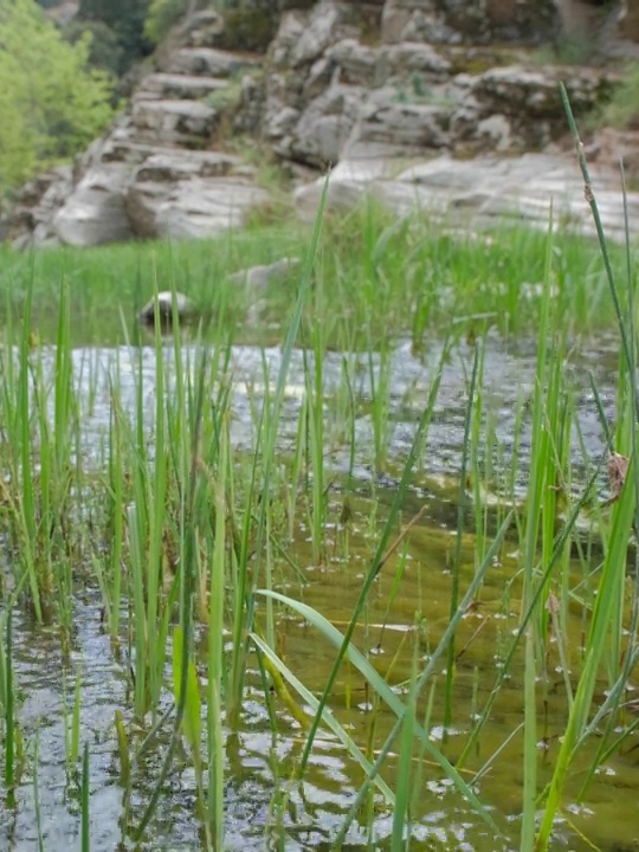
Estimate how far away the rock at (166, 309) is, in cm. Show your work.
Endpoints: (137, 318), (193, 301)
True span ≈ 28.6 cm
Span in pixels = √((193 − 137)² + (318 − 301)²) = 59 px
Focal length ≈ 970 px
Depth = focal length × true span / span in pixels = 970 × 28.6 / 59 = 470.2 cm
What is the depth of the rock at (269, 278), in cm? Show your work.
Endpoints: (228, 281), (301, 261)
True span ≈ 37.0 cm
Span in pixels = √((301 − 228)² + (281 − 261)²) = 76 px
Depth = focal length × true span / span in pixels = 970 × 37.0 / 76 = 472.2 cm
